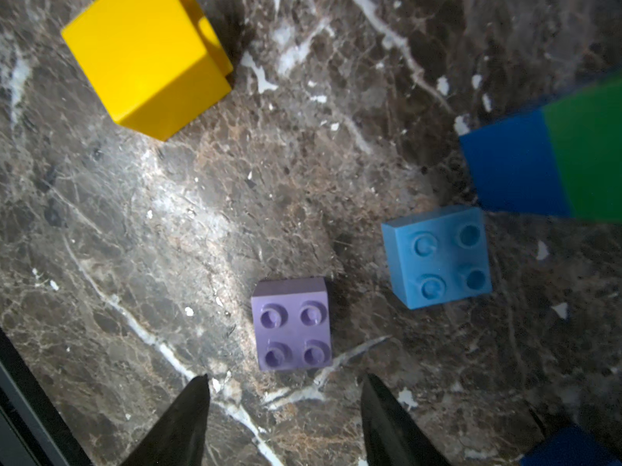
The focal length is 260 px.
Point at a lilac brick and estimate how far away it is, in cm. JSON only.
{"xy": [290, 303], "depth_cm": 10.8}
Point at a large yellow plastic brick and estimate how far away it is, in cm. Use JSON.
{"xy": [147, 51], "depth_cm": 8.6}
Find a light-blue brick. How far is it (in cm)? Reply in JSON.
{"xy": [435, 243], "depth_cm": 9.7}
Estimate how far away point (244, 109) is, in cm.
11.5
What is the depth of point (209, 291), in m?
0.13
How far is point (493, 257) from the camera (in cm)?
11.8
